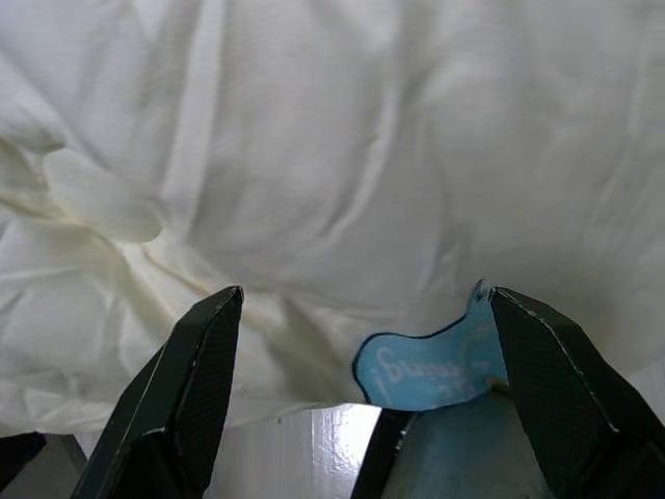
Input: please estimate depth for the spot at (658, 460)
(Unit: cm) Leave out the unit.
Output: 6.3
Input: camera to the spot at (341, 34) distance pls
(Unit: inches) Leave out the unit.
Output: 3.4
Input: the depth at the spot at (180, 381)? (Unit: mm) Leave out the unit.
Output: 74
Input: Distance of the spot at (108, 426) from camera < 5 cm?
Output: No.
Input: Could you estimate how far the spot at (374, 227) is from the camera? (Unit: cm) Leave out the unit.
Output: 10.3
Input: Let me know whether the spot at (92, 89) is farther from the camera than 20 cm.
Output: No.
